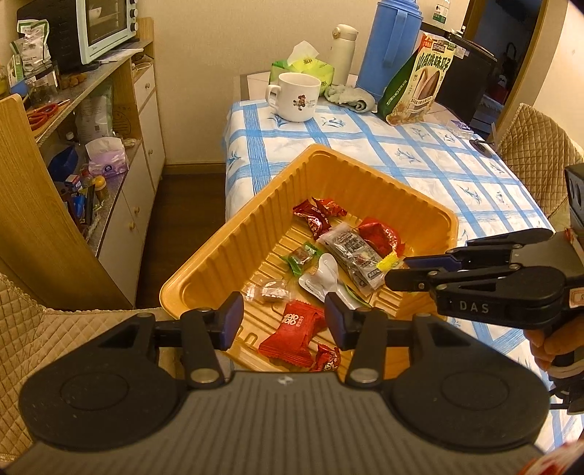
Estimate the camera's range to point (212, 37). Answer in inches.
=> 37.2 in from the camera.
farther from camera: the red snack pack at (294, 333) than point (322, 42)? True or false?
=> false
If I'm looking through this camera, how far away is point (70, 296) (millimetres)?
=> 655 mm.
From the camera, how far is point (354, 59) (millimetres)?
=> The camera is 1067 mm from point (354, 59).
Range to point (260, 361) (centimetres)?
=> 16.7 cm from the camera.
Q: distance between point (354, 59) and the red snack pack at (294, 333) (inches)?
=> Somewhere around 50.1 in.
